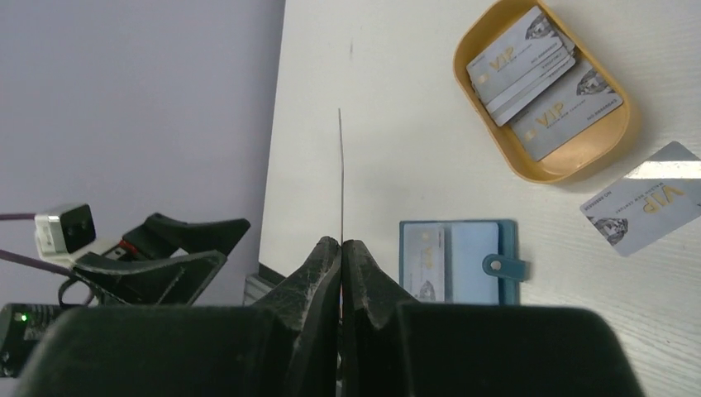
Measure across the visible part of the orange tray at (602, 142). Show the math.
Real size ≈ 19.1 cm
Edges: (473, 24), (602, 167)
Apparent size = √((602 − 473)² + (167 − 24)²) = 193 px
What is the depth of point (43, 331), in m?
0.318
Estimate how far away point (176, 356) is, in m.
0.031
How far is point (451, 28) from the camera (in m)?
0.443
